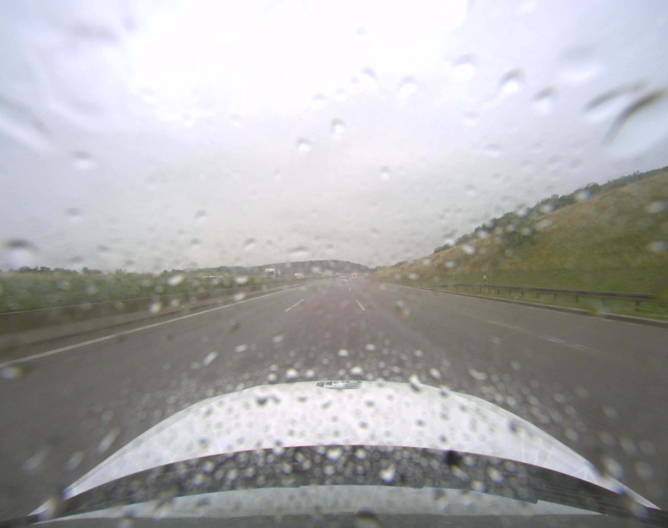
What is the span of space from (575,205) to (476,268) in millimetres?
11189

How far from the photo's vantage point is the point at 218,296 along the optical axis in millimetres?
17201

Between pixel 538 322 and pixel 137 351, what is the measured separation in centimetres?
1088

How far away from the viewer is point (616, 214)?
20.6 meters

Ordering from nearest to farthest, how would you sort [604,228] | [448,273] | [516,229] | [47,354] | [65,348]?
[47,354] → [65,348] → [604,228] → [516,229] → [448,273]

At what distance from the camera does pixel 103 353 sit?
585 centimetres

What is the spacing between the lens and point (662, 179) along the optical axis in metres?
21.4

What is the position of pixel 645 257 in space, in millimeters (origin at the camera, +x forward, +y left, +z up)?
(14414, -16043, 303)

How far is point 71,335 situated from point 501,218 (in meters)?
35.1

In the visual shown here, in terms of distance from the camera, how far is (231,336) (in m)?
7.32

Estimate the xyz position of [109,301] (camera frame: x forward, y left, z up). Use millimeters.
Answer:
(9412, 7531, -1251)

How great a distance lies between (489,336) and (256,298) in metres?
17.2

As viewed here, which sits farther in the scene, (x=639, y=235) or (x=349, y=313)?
(x=639, y=235)

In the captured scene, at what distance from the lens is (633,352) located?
5318 millimetres

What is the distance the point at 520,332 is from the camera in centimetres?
728

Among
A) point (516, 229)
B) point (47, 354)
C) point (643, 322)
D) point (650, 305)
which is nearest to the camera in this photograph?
point (47, 354)

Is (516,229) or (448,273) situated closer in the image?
(516,229)

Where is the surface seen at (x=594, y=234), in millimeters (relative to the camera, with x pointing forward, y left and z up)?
(20444, -18944, 2112)

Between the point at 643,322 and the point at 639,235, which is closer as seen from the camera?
the point at 643,322

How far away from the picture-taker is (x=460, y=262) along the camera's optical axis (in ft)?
128

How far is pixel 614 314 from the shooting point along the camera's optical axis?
9829 mm

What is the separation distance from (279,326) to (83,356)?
4.51 meters

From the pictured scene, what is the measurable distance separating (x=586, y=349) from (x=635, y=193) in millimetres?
25678
